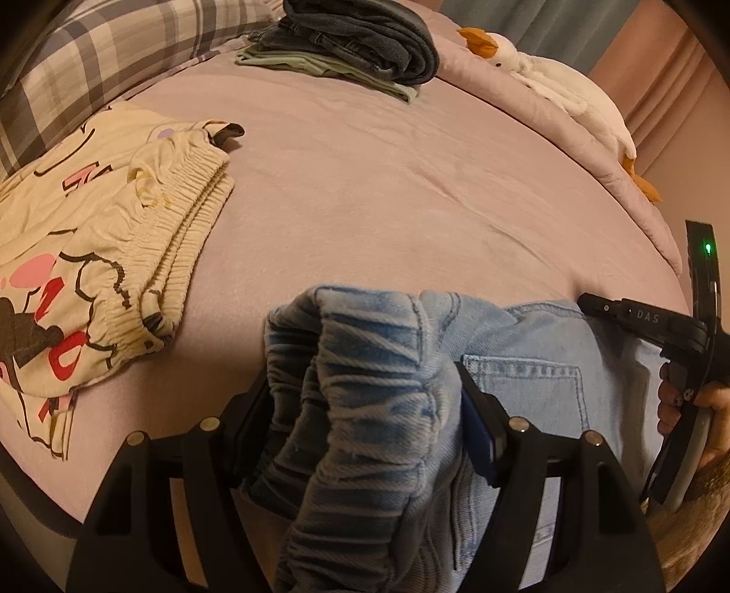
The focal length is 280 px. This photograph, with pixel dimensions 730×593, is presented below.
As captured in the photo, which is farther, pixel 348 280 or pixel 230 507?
pixel 348 280

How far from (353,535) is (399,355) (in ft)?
0.174

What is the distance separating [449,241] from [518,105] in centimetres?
49.1

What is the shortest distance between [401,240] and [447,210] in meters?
0.056

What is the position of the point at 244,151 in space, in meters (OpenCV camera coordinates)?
(-0.082, -0.099, 0.159)

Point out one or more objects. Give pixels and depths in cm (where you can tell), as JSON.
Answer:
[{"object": "plaid pillow", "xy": [91, 59]}, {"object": "pink bed", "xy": [388, 183], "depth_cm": 18.2}, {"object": "white plush goose", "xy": [570, 91]}, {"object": "bunched elastic waistband", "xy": [365, 356], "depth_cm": 7.3}]

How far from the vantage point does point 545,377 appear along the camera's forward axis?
0.129m

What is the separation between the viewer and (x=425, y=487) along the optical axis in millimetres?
64

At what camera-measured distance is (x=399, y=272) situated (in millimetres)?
148

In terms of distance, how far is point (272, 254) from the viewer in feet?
0.428

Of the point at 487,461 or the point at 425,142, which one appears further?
the point at 425,142

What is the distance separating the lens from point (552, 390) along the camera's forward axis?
127 millimetres

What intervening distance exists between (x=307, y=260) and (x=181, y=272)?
0.202 feet

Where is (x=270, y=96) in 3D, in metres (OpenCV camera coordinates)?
(-0.090, -0.190, 0.203)

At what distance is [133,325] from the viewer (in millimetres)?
74

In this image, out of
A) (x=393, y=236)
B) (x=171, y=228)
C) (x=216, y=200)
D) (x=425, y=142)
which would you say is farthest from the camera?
(x=425, y=142)

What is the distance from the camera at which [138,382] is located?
83 mm

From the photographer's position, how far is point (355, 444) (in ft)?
0.214
